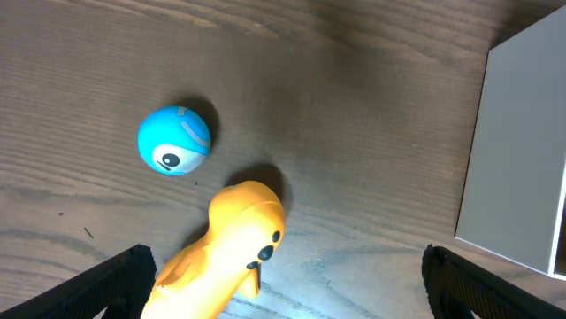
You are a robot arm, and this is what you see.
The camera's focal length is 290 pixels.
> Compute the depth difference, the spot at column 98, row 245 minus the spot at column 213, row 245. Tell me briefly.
By about 6.3 centimetres.
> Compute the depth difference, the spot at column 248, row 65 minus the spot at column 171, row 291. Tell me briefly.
By about 8.8 centimetres.
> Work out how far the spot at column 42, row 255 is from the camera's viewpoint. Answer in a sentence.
That's 27.8 centimetres.
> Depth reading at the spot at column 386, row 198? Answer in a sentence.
Its depth is about 27.6 centimetres.
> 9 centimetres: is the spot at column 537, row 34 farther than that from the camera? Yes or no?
yes
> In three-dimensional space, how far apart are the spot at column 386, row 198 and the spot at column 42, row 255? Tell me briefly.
Close to 34.1 centimetres.
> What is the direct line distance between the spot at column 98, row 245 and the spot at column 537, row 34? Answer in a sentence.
I'd say 41.8 centimetres.
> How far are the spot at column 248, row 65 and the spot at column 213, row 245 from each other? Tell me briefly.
Straight line: 17.1 centimetres.
